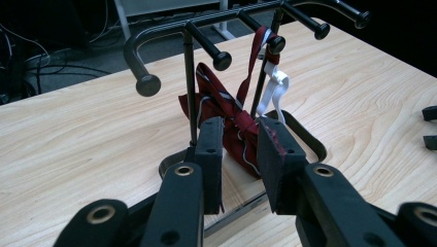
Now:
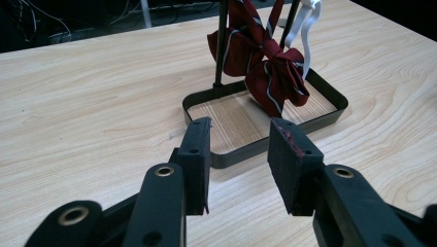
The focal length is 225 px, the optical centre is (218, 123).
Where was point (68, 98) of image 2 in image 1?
[39, 165]
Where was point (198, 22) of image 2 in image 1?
[174, 59]
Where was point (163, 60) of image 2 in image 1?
[139, 109]
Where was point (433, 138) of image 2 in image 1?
[411, 178]
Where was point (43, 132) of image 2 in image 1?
[12, 212]
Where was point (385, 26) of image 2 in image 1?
[360, 49]
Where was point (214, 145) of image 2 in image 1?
hidden
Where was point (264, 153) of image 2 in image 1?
[245, 215]
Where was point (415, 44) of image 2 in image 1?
[389, 69]
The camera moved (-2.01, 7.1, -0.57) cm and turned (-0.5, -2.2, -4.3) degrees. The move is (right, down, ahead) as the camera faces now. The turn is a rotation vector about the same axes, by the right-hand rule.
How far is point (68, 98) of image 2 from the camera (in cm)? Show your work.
Same point in image 1: (39, 165)
Lens distortion: small
Corrected for the turn = (39, 165) rotated by (0.5, 2.2, 4.3) degrees = (50, 149)
Shift in y = 149 - 98 = 51 px
Pixels from centre = 149 - 123 = 26 px
Depth = (focal length * move down - pixels from centre * move ahead) / shift = (225 * 7.1 - 26 * (-0.57)) / 51 = (1597.5 - (-14.82)) / 51 = 1612.32 / 51 = 31.6 cm
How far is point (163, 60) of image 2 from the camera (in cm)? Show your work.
Same point in image 1: (139, 109)
Lens distortion: small
Corrected for the turn = (139, 109) rotated by (0.5, 2.2, 4.3) degrees = (150, 102)
Shift in y = 102 - 60 = 42 px
Pixels from centre = 102 - 123 = -21 px
Depth = (focal length * move down - pixels from centre * move ahead) / shift = (225 * 7.1 - (-21) * (-0.57)) / 42 = (1597.5 - 11.97) / 42 = 1585.53 / 42 = 37.8 cm
